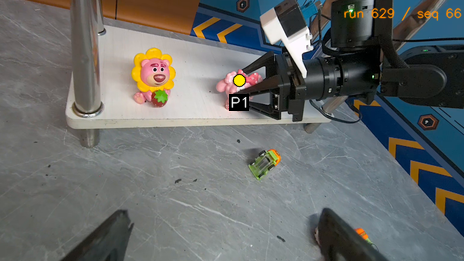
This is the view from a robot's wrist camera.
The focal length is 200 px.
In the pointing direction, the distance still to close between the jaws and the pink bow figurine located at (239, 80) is 24.1 centimetres.
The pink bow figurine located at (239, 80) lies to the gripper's right.
